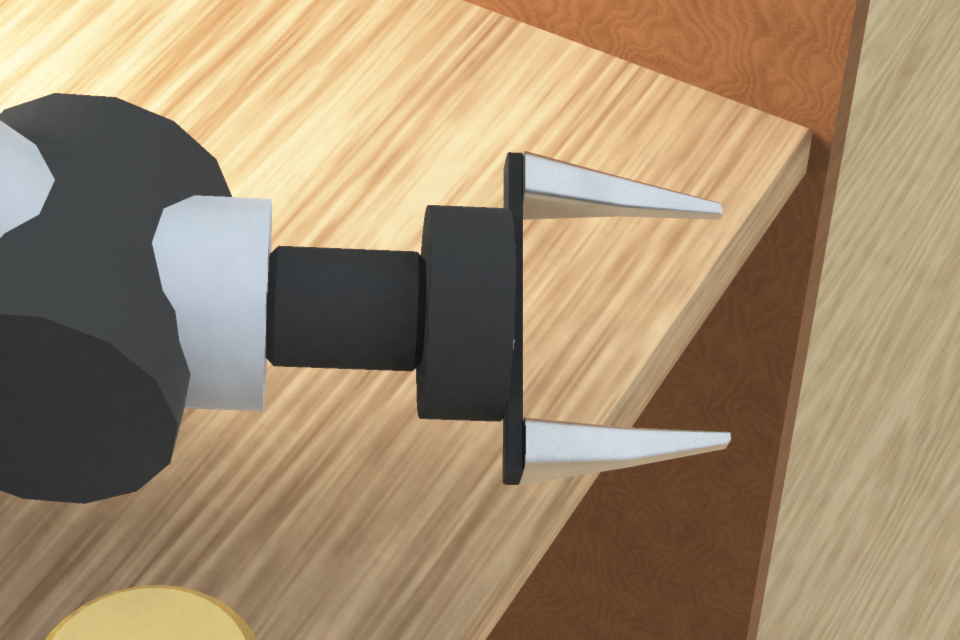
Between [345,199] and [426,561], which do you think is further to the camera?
[345,199]

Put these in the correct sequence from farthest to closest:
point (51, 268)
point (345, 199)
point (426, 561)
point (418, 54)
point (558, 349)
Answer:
point (418, 54) → point (345, 199) → point (558, 349) → point (426, 561) → point (51, 268)

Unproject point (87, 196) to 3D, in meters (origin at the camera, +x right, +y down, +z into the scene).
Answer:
(-0.133, -0.042, 0.734)

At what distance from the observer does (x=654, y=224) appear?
959 mm

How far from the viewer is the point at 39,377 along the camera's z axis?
718mm

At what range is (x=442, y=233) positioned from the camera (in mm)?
752

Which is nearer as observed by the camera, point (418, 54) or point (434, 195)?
point (434, 195)

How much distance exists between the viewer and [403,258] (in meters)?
0.767

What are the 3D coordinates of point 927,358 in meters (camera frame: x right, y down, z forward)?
(0.372, 0.032, 1.802)

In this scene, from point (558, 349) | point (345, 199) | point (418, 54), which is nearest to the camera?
point (558, 349)

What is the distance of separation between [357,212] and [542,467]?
245mm

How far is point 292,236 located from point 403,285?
20.4cm

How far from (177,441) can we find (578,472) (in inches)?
7.51

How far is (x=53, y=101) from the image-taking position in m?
0.766

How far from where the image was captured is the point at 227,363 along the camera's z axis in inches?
29.20

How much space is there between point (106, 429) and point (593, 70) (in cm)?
37.9

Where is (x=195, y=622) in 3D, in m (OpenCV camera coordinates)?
(-0.089, 0.095, 0.680)

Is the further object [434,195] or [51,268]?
[434,195]

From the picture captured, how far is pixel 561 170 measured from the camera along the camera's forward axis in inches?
31.15

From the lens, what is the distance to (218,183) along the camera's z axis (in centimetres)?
78.5

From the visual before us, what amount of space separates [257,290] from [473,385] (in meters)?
0.082

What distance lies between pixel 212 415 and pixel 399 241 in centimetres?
12.5

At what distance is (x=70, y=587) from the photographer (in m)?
0.823
